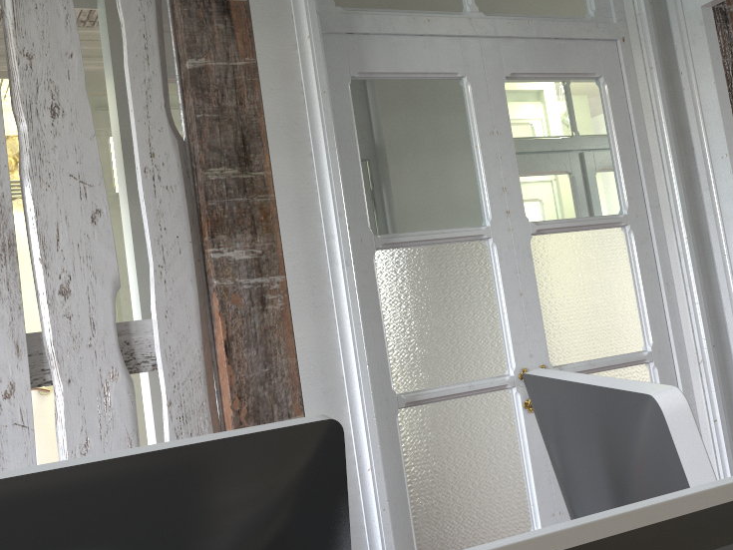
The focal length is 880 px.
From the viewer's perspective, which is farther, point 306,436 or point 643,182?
point 643,182

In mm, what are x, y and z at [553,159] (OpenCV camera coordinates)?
(549, -340, 2623)

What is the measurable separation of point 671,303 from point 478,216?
2.31 feet

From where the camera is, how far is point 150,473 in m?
0.81

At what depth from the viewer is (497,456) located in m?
2.40

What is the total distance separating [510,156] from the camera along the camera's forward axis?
253 centimetres

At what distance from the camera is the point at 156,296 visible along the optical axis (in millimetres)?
2001

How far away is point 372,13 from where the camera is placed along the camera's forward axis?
93.5 inches

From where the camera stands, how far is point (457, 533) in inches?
91.1

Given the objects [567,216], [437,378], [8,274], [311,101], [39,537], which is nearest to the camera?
[39,537]

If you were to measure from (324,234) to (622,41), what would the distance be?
1.25 meters

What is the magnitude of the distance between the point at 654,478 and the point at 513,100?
1.94 m

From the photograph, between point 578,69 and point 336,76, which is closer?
point 336,76

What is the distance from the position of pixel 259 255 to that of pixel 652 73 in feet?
4.69

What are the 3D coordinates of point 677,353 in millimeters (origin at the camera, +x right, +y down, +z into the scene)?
(928, 234, 2713)

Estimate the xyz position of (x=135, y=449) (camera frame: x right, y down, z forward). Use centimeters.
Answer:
(-22, 16, 83)

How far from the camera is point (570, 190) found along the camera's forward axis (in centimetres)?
264

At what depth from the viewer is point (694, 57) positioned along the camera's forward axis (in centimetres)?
277

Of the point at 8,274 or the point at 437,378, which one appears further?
the point at 437,378

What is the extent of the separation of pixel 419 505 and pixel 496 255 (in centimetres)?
71

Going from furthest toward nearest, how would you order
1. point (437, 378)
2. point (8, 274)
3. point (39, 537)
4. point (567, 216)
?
1. point (567, 216)
2. point (437, 378)
3. point (8, 274)
4. point (39, 537)

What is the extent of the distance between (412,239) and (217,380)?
65cm

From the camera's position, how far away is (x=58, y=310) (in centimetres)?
190
